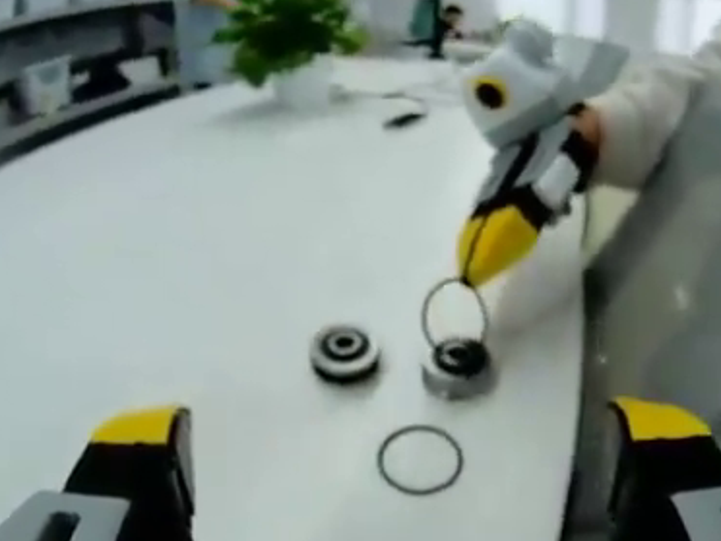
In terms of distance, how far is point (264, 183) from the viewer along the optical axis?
524 mm

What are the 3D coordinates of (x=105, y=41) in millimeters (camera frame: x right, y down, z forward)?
(-1753, -1440, 2058)

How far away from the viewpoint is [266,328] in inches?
11.48

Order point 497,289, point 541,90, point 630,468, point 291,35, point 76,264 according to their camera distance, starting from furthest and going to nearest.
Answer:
point 291,35 → point 76,264 → point 497,289 → point 541,90 → point 630,468

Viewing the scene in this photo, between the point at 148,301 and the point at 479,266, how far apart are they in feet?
0.872

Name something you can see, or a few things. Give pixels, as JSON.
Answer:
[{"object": "loose ring", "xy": [421, 460]}]

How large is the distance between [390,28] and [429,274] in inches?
193.59

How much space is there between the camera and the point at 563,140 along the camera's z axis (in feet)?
0.751

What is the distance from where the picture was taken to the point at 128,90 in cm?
194.9

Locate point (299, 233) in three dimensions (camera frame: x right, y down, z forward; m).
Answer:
(-0.061, -0.036, 0.407)

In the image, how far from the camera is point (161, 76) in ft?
7.475

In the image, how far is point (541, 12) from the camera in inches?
145.66

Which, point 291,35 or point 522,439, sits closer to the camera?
point 522,439

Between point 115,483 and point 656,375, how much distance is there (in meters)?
0.269

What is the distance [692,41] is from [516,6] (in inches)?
87.49

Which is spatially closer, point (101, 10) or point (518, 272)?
point (518, 272)

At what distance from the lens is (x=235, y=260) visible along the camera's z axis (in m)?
0.367

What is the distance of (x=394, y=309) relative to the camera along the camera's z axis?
30.6 cm
